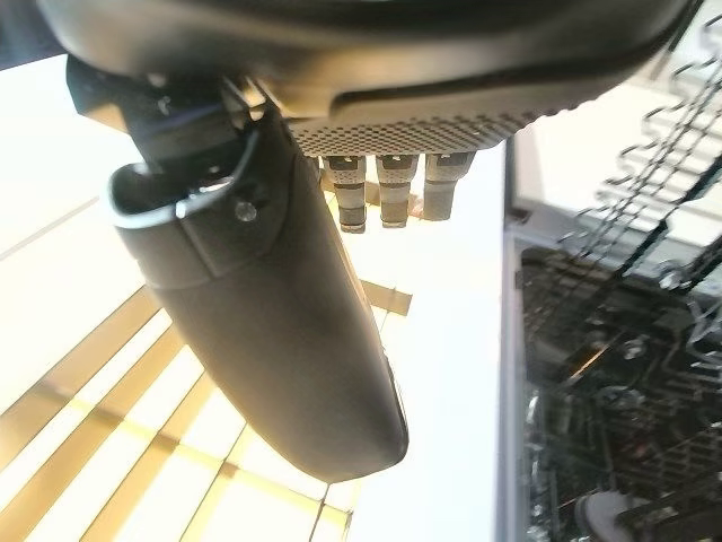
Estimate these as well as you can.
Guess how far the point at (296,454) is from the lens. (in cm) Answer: I'd estimate 8 cm.
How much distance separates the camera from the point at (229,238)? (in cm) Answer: Roughly 5 cm.
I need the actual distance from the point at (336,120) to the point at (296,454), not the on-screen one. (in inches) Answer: Best guess: 3 in.
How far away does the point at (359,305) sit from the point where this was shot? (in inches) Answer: Roughly 3 in from the viewpoint.
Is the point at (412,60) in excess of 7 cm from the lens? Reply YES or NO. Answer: NO
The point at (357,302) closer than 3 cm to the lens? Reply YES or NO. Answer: NO
